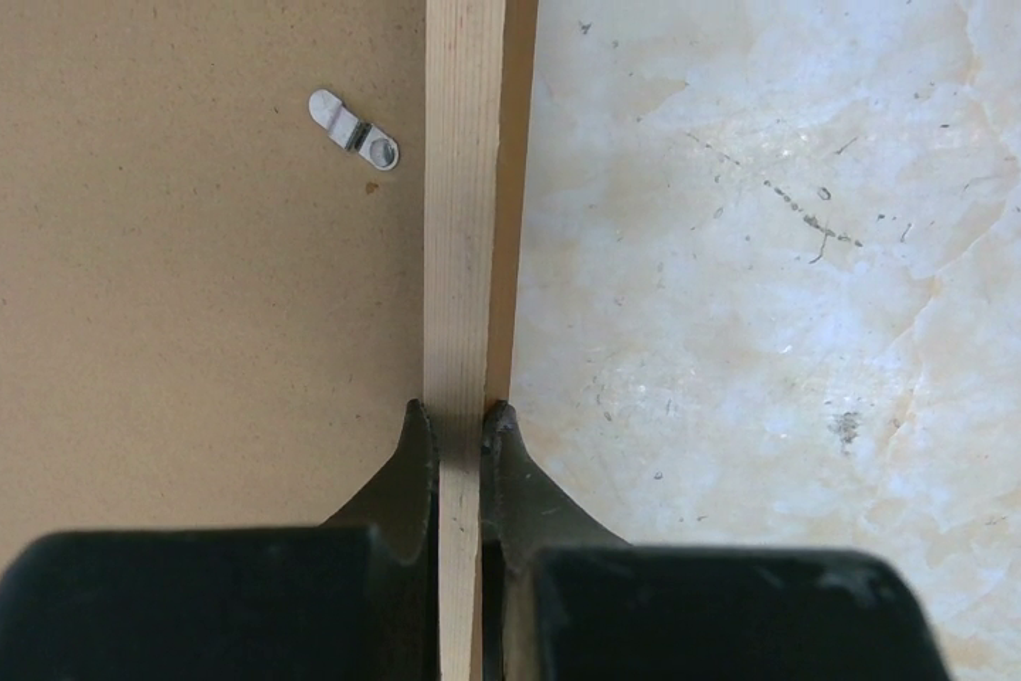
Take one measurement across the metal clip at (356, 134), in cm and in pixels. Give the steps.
Physical size ≈ 2.9 cm
Edges: (309, 99), (395, 163)
Size in the image = √((395 - 309)² + (163 - 99)²) = 107 px
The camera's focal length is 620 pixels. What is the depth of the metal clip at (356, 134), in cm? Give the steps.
Depth = focal length × physical size / size in the image = 620 × 2.9 / 107 = 16.8 cm
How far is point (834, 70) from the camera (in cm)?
15.2
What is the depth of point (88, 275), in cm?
20.5
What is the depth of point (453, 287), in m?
0.124
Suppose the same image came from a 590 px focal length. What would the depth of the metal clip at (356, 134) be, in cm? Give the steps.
Depth = focal length × physical size / size in the image = 590 × 2.9 / 107 = 16.0 cm
